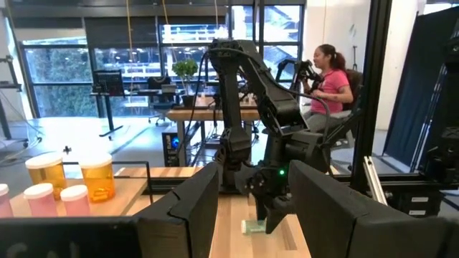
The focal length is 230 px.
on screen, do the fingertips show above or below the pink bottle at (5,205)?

Above

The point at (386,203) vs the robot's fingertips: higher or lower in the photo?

Lower

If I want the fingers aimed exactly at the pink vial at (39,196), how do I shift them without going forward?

Left by 9.3in; down by 4.3in

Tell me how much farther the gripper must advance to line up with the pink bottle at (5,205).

5.3in

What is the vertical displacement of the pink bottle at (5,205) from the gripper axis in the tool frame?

Down by 4.9in

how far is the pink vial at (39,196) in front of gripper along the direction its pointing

5.1in

